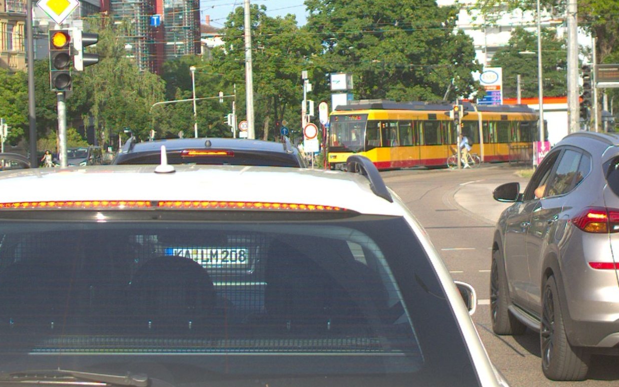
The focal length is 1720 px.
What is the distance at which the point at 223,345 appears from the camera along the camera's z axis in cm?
345

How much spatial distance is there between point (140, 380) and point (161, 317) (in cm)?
22

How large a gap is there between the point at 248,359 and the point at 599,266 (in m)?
7.26

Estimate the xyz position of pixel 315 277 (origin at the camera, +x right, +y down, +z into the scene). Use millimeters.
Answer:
(12, 174, 3567)

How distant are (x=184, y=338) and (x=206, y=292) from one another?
0.89 ft

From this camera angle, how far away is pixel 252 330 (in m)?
3.37

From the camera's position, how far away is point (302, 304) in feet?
11.6

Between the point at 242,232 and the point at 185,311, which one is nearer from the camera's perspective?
the point at 185,311

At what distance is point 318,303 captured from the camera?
11.4 ft

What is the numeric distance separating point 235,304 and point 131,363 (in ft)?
0.81

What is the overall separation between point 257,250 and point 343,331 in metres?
0.25

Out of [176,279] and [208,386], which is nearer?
[208,386]

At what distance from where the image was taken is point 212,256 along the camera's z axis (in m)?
3.46

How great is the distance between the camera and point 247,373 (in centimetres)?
362

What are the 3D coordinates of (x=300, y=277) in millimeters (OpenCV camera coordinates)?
(-18, 176, 3597)

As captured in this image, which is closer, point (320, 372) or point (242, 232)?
point (320, 372)

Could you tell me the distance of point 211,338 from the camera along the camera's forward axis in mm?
3462

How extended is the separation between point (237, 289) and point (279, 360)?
1.81ft

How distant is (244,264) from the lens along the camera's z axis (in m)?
3.69

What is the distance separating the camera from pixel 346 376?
3.35 metres

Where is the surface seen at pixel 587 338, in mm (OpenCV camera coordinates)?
(1706, 883, 10599)
